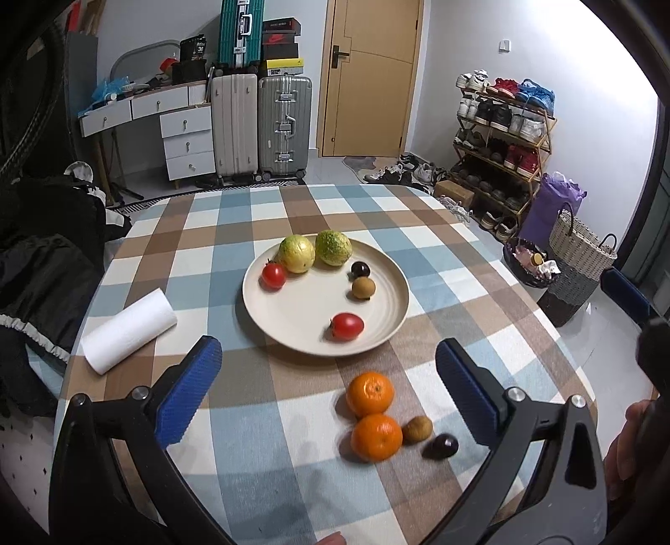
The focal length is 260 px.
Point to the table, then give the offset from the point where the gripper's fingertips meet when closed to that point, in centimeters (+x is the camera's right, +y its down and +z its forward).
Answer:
(293,218), offset (-7.3, -12.9, 39.5)

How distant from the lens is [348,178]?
2085 millimetres

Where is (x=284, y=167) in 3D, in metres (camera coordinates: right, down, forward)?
(-0.359, -0.771, 1.933)

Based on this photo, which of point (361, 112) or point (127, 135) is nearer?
point (127, 135)

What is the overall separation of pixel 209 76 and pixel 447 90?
7.104 ft

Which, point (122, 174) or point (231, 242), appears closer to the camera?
point (231, 242)

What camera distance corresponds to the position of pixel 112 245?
0.731 m

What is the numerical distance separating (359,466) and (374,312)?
7.98 inches

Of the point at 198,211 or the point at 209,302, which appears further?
the point at 198,211

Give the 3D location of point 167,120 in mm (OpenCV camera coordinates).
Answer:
(-1146, -1020, 1349)

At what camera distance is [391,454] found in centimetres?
17.9

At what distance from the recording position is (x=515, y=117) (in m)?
1.149

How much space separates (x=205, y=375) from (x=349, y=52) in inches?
109.06

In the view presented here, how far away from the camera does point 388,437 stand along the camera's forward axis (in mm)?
184

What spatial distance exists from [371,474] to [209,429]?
16.8cm

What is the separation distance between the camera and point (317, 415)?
9.15 inches

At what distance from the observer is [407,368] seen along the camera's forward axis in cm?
28.3

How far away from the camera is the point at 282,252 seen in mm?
369
